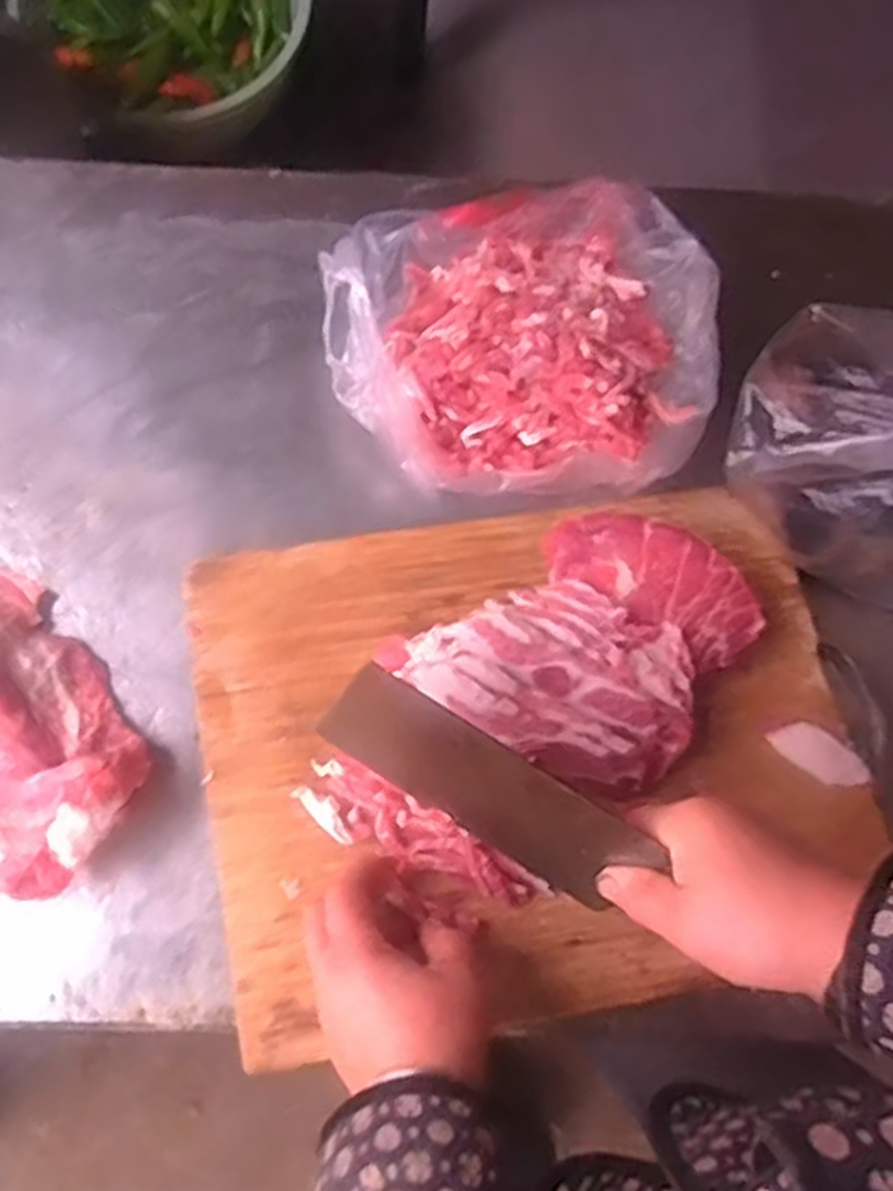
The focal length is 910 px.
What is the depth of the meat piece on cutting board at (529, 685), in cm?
54.2
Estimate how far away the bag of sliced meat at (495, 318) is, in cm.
61.4
